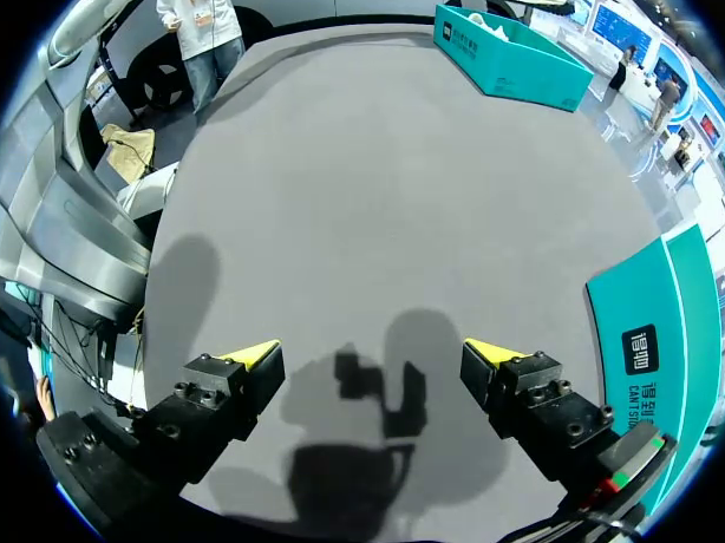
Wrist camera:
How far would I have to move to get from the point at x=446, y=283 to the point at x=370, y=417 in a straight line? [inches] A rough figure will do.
Roughly 6 inches in a straight line.
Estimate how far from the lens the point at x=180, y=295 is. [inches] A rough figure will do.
Roughly 10 inches from the viewpoint.
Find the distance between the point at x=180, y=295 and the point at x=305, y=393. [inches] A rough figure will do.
Best guess: 8 inches.
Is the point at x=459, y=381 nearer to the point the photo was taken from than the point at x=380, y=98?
Yes
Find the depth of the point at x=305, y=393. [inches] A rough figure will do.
Its depth is about 9 inches.
